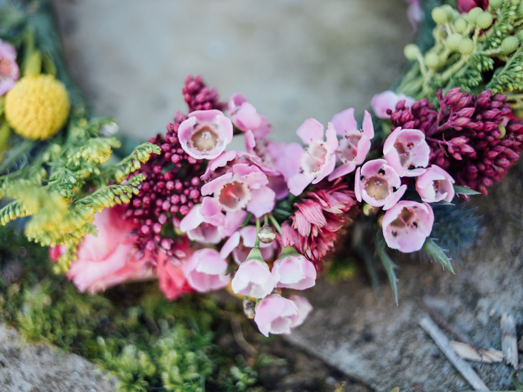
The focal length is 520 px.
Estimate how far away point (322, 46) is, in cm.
29.4
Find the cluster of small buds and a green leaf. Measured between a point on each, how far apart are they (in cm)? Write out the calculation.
Cluster of small buds: pixel (468, 135), depth ≈ 20.0 cm
Green leaf: pixel (386, 262), depth ≈ 20.4 cm
Gap across the image ≈ 5.8 cm
Depth gap = 20.4 − 20.0 = 0.4 cm
Distance = √(gap across the image² + depth gap²) = √(5.8² + 0.4²) = 5.8 cm
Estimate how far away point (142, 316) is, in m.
0.247
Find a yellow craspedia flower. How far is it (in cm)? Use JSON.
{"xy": [37, 106], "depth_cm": 22.3}
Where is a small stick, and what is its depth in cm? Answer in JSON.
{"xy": [509, 340], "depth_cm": 21.7}
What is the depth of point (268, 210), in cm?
20.2
